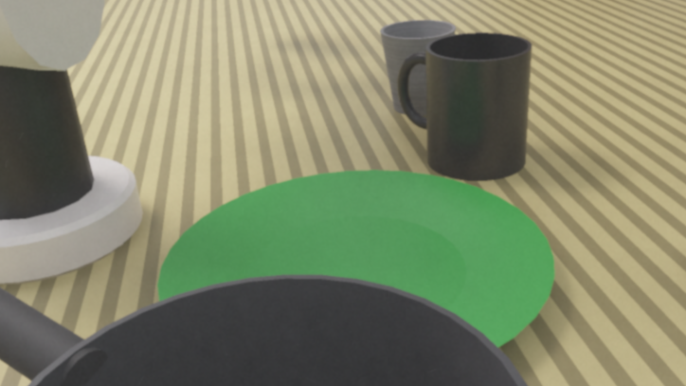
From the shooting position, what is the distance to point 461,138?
1.815 ft

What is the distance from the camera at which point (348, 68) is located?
857 millimetres

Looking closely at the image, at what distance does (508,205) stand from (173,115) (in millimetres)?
399

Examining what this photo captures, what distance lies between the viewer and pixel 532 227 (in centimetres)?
46.4

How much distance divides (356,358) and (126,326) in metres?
0.094

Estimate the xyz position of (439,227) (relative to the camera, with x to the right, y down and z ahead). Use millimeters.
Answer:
(67, 24, 494)

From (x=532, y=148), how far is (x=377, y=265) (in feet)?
0.747

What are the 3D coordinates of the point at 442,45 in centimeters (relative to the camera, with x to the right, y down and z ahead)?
(8.3, -12.2, 58.7)

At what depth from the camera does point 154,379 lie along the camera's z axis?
285mm

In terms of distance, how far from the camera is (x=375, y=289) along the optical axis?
27.8 centimetres

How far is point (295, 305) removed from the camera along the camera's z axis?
0.960ft

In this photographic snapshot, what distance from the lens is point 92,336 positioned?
262 millimetres

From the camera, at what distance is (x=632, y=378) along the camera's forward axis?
1.174ft

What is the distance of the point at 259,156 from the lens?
63.9cm

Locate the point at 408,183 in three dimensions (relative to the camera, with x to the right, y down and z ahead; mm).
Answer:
(50, -7, 538)

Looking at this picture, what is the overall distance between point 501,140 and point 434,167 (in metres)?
0.062
